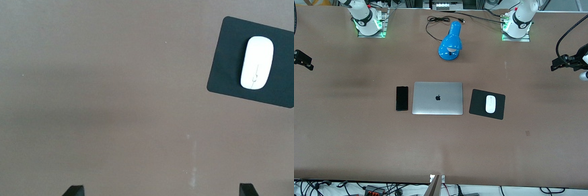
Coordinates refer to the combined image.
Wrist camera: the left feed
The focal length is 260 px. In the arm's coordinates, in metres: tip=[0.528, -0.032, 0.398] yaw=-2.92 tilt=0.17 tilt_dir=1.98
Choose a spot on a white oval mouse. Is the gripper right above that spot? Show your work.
White oval mouse: pixel (257, 62)
Where the gripper would land: (168, 71)
Gap right in the image ≈ 0.187 m
Gap up in the image ≈ 0.016 m
Image right, in the arm's axes = (cos(yaw), sin(yaw)) = (cos(-2.92), sin(-2.92)) = (-0.976, -0.220)
Image up, in the arm's axes = (-sin(yaw), cos(yaw)) = (0.220, -0.976)
Move = gap right * image right + gap up * image up = 0.187 * (-0.976, -0.220) + 0.016 * (0.220, -0.976) = (-0.179, -0.057) m
Target = tip + move = (0.528, -0.032) + (-0.179, -0.057) = (0.349, -0.089) m
Length of the move = sqrt((-0.179)^2 + (-0.057)^2) = 0.188 m
Lined up (within 0.02 m)? 0.188 >= 0.02, so no
